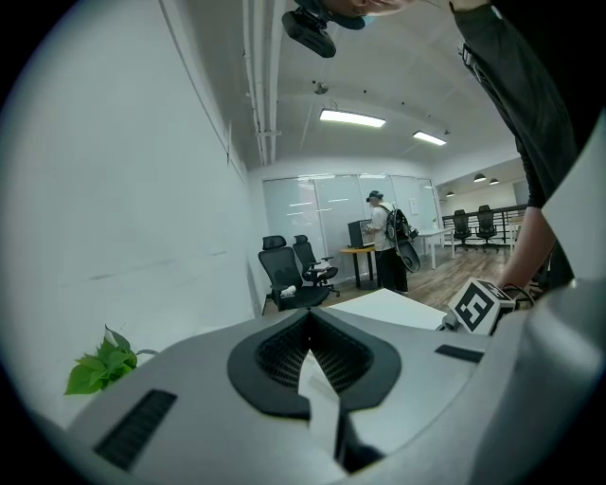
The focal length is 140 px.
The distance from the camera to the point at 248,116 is 190.5 cm.
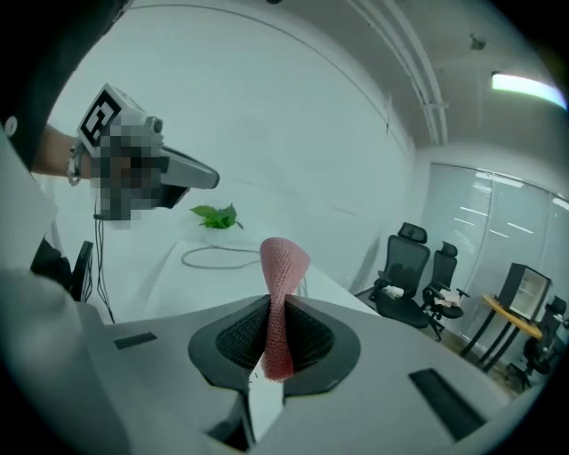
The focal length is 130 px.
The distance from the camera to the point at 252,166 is 61.1 cm.
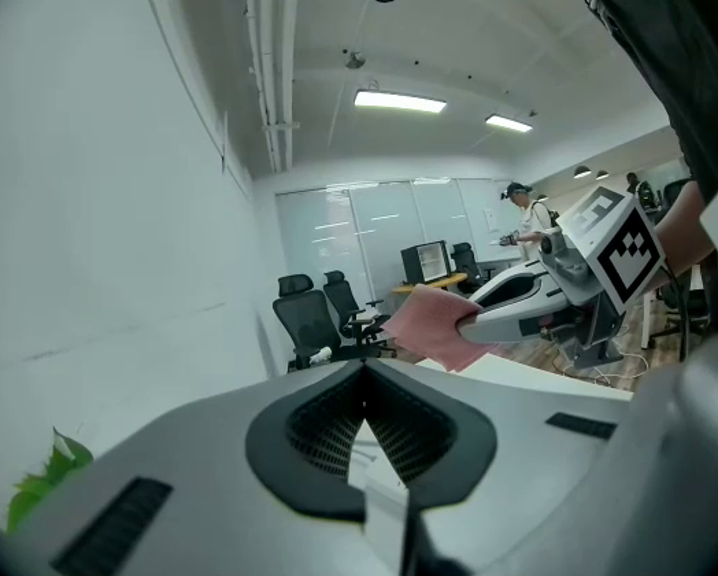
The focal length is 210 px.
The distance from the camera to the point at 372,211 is 300.0 cm.
